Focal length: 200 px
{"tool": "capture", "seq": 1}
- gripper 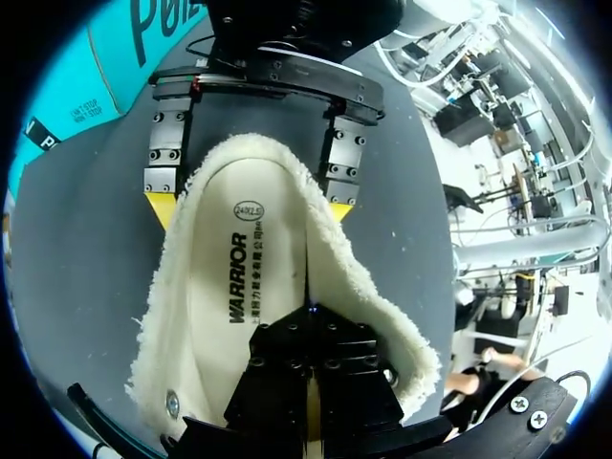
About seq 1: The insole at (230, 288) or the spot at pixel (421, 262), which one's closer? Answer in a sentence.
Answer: Measured from the camera, the closer of the spot at pixel (421, 262) and the insole at (230, 288) is the insole at (230, 288).
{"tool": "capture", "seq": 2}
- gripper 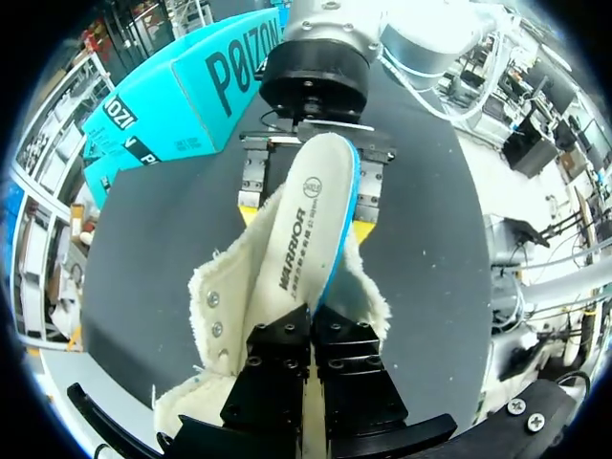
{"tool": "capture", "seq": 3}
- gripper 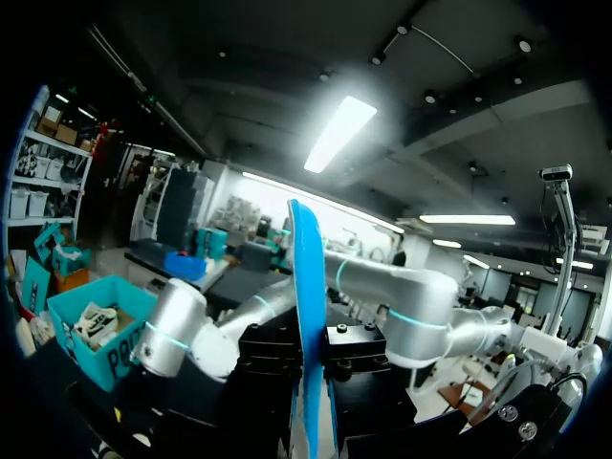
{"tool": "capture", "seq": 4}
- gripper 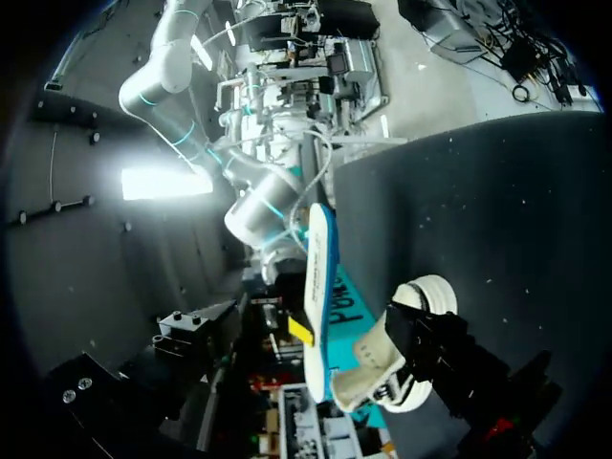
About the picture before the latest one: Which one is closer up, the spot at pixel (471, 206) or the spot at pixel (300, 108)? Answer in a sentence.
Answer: Of the spot at pixel (471, 206) and the spot at pixel (300, 108), nearest the camera position is the spot at pixel (300, 108).
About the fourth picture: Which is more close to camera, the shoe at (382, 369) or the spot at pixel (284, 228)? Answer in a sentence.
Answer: Comparing the shoe at (382, 369) and the spot at pixel (284, 228), the smaller distance from the camera belongs to the shoe at (382, 369).
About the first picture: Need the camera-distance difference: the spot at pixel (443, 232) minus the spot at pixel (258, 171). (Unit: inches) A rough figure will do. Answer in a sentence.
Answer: The camera's distance to the spot at pixel (443, 232) is greater than its distance to the spot at pixel (258, 171) by 4 inches.
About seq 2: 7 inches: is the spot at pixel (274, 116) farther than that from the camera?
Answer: yes
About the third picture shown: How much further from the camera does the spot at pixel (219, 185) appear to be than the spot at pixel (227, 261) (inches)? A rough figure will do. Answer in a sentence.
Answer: The extra depth of the spot at pixel (219, 185) over the spot at pixel (227, 261) is 158 inches.
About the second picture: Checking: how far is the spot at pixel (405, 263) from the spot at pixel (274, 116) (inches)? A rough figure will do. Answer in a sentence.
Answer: The distance of the spot at pixel (405, 263) from the spot at pixel (274, 116) is about 11 inches.
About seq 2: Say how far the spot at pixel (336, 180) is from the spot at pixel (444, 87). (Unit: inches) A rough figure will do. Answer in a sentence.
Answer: distance from the spot at pixel (336, 180) to the spot at pixel (444, 87) is roughly 98 inches
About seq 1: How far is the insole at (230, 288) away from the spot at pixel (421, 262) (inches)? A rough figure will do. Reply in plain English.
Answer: Straight-line distance, the insole at (230, 288) to the spot at pixel (421, 262): 7 inches.
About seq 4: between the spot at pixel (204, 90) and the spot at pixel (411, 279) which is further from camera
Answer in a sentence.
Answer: Given the spot at pixel (204, 90) and the spot at pixel (411, 279), the farther one from the lens is the spot at pixel (204, 90).
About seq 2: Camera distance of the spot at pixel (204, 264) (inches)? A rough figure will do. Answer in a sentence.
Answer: The distance between the lens and the spot at pixel (204, 264) is 8 inches.
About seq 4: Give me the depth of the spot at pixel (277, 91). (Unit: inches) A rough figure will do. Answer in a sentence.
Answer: Seen from the camera, the spot at pixel (277, 91) lies at a depth of 130 inches.
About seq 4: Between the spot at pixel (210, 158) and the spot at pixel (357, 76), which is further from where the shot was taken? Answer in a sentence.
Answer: Between the spot at pixel (210, 158) and the spot at pixel (357, 76), the one that lies farther from the camera is the spot at pixel (357, 76).
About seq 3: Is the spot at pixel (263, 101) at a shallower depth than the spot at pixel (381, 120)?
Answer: no
